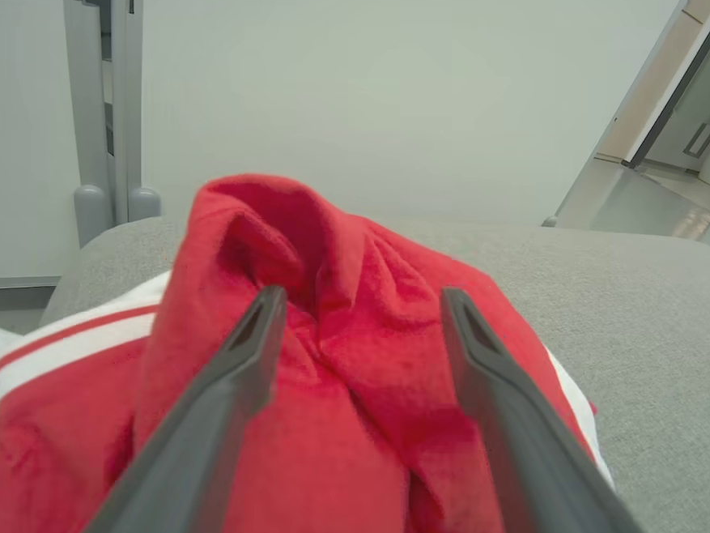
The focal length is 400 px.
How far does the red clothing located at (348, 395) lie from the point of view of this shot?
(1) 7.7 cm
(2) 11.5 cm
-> (2)
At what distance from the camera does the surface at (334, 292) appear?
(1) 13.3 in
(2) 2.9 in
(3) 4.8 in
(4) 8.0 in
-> (3)
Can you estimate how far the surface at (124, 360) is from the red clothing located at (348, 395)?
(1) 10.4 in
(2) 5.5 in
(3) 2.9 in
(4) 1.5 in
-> (3)
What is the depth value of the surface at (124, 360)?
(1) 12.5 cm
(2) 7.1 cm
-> (1)
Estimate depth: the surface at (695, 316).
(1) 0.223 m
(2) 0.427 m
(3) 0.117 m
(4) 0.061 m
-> (2)
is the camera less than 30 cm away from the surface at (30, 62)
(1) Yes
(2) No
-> (2)
